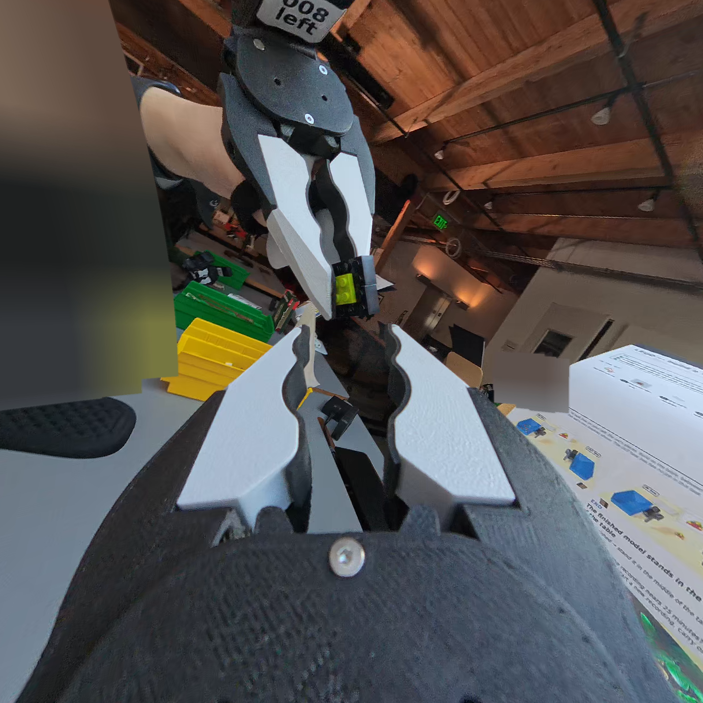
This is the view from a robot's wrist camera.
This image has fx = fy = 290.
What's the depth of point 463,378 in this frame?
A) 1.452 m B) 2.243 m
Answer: B
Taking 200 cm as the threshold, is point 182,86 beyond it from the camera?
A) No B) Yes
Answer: B
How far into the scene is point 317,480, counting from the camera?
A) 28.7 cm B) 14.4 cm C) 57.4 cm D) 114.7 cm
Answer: C
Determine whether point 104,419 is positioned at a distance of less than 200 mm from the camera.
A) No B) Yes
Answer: A
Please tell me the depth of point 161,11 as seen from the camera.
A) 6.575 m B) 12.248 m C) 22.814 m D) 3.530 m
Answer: D
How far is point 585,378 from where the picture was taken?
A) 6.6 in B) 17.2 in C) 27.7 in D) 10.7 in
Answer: B
